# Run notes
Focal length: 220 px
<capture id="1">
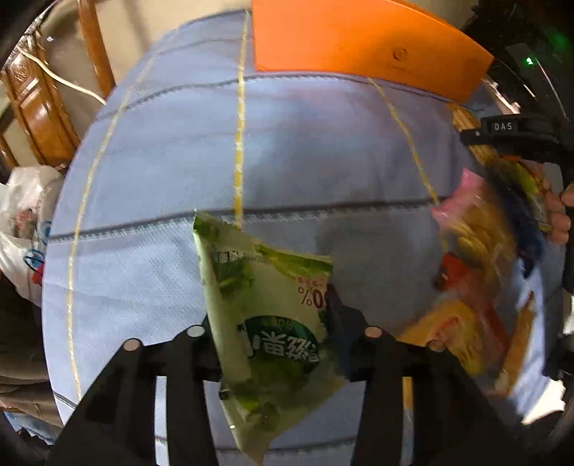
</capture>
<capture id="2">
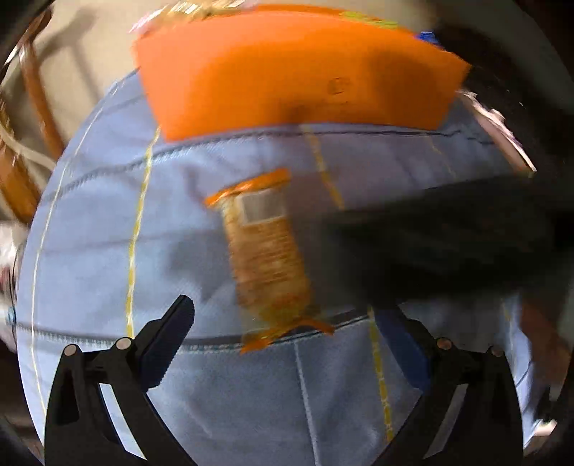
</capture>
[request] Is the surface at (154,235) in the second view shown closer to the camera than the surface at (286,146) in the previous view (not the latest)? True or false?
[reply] true
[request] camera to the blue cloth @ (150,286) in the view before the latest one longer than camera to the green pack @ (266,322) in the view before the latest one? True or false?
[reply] true
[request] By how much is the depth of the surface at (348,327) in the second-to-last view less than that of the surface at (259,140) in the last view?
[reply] 0.091 m
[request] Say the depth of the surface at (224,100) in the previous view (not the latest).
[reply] ~0.209 m
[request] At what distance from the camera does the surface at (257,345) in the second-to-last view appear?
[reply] ~0.083 m
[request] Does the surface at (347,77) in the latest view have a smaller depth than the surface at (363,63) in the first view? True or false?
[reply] true
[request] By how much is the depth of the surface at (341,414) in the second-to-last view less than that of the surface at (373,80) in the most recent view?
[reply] 0.024 m
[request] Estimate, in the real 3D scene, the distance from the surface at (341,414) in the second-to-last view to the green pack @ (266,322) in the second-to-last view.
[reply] ~0.118 m
